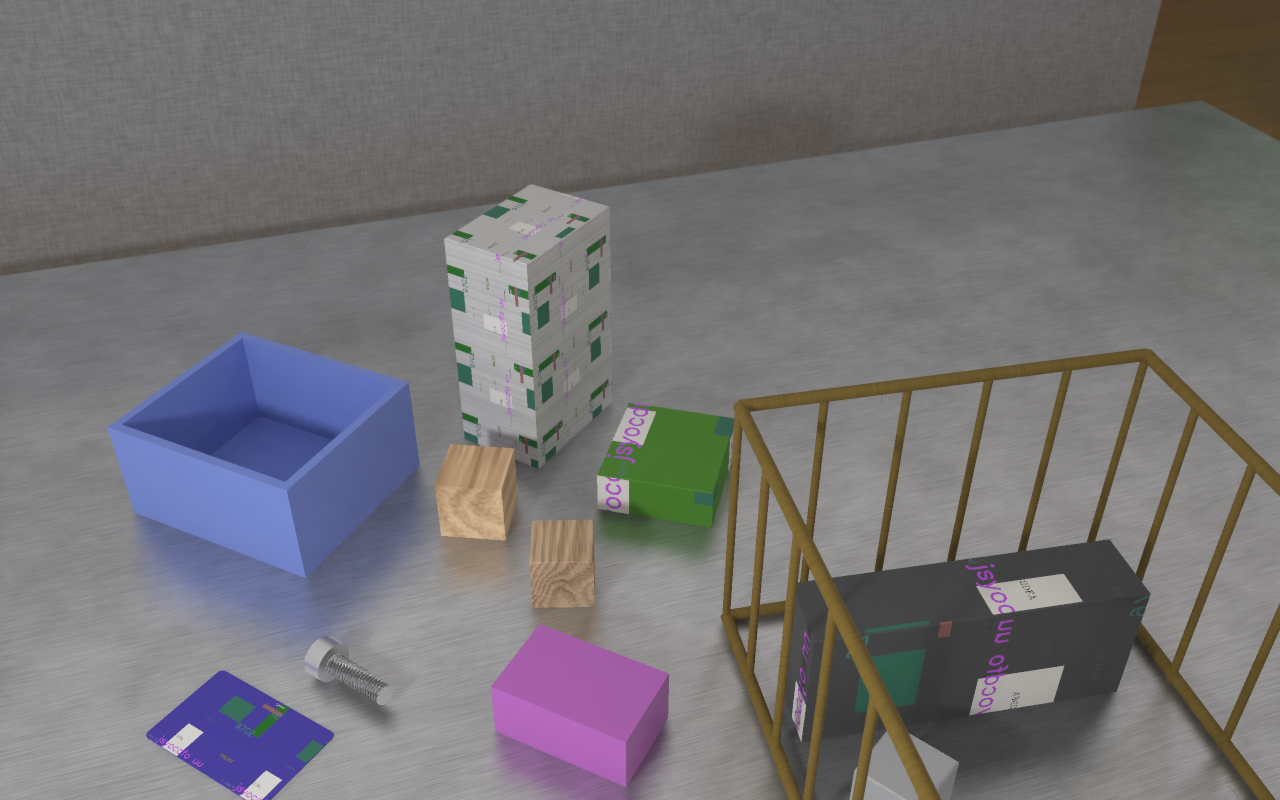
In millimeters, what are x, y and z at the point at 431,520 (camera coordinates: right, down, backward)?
(-134, 78, -774)

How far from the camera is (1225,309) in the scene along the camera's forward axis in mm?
990

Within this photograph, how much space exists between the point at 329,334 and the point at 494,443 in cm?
21.1

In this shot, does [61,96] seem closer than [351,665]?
No

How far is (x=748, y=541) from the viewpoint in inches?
29.87

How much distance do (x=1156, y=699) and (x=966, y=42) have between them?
2.952 feet

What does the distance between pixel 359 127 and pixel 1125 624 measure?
85.4 centimetres

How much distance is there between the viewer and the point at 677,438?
0.797 m

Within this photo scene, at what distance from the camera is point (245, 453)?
32.49 inches

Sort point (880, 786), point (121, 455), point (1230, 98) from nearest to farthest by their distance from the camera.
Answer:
point (880, 786) → point (121, 455) → point (1230, 98)

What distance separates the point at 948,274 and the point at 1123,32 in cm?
58.3

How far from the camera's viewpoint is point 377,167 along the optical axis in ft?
3.955

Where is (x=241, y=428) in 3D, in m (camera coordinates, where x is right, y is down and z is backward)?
(-0.281, 0.020, -0.846)

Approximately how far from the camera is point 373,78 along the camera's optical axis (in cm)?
115.4

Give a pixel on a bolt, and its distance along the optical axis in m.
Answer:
(338,665), 0.653 m

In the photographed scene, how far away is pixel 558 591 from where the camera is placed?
70.3cm

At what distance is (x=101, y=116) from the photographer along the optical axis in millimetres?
1092

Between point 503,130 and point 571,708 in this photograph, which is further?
point 503,130

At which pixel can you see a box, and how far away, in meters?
(971,635), 0.607 meters
